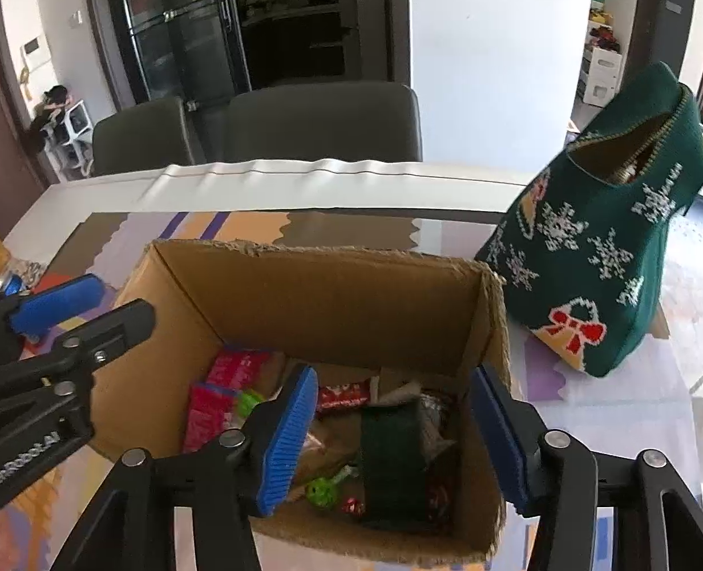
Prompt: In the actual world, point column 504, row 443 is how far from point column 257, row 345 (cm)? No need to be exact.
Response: They're about 27 centimetres apart.

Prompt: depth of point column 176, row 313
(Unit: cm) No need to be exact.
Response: Point column 176, row 313 sits about 26 centimetres away.

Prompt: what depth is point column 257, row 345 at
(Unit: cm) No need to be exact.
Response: That's 32 centimetres.

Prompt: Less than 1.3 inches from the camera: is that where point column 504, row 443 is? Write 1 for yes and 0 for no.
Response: 0

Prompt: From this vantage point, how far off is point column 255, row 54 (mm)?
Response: 2769 millimetres from the camera.

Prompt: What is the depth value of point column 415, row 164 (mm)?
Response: It's 532 millimetres away.

